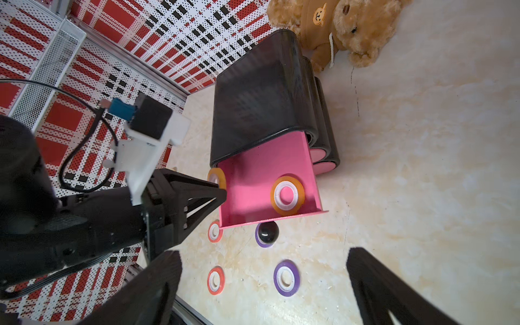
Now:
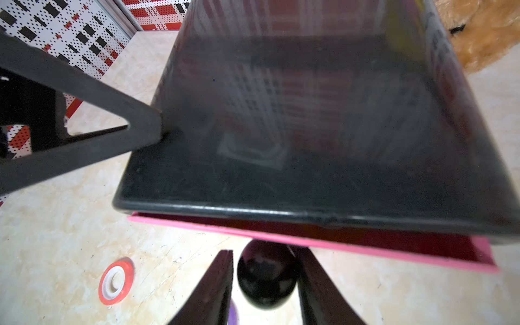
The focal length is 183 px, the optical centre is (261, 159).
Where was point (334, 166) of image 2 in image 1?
[263, 129]
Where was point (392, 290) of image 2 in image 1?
[351, 188]
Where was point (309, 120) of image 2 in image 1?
[257, 119]
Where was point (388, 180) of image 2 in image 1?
[275, 128]
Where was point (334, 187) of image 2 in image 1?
[263, 135]
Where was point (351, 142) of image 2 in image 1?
[267, 121]
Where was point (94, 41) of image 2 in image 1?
hidden
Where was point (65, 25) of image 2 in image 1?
hidden
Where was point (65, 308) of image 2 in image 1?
[196, 252]
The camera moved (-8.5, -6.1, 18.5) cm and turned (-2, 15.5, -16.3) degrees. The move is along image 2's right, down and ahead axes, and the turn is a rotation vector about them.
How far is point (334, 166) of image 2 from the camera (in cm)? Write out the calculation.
In image 1: (263, 129)
Lens distortion: small
With the camera's turn undone = (263, 129) rotated by (2, -15.5, 16.3) degrees = (223, 116)
Parallax in x = 223 − 334 = -111 px
Pixels from centre = 223 − 261 = -38 px
Depth = (focal length × move right − pixels from centre × move ahead) / parallax = (183 × (-8.5) − (-38) × 18.5) / (-111) = (-1555.5 − (-703)) / (-111) = -852.5 / (-111) = 7.7 cm
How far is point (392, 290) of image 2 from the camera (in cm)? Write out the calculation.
In image 1: (351, 188)
Lens distortion: small, but non-square pixels can throw off triangulation
Depth by eye ≈ 19.6 cm
